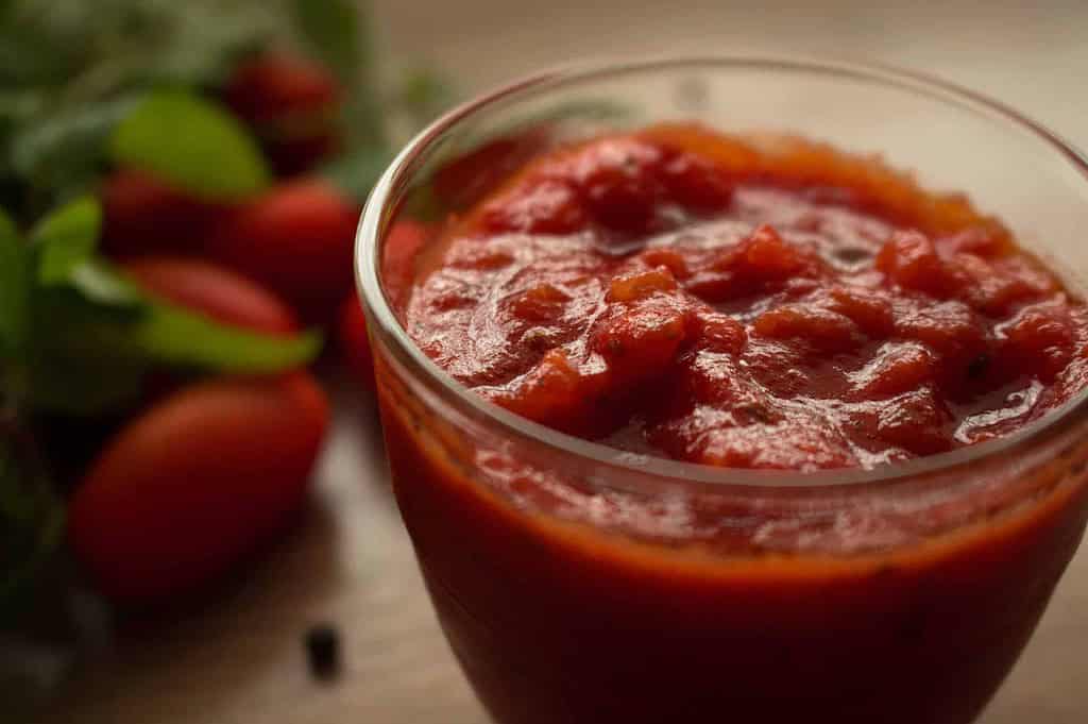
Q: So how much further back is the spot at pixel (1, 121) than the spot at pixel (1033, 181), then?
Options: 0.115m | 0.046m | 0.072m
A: 0.072m
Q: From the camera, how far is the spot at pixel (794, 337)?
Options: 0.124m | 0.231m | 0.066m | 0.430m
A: 0.231m
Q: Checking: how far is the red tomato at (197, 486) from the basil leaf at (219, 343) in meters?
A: 0.022m
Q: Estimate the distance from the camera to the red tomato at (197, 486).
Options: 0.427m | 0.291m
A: 0.291m
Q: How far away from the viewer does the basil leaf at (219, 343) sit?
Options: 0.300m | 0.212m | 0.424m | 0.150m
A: 0.300m
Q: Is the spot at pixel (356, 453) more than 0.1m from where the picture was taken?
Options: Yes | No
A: Yes
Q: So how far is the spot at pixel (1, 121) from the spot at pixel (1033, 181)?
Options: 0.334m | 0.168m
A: 0.168m
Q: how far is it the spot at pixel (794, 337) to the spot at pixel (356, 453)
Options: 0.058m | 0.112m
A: 0.112m
